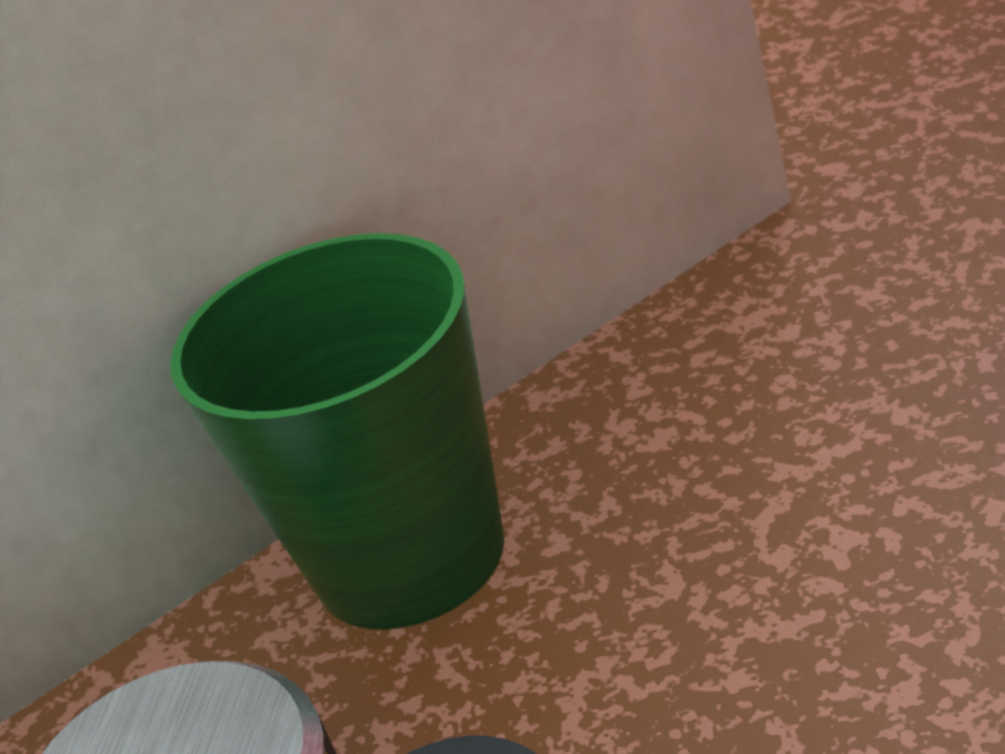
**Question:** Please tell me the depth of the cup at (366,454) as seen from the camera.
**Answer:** 49 cm

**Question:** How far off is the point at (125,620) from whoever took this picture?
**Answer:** 57 cm

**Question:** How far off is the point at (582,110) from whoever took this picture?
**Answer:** 60 cm

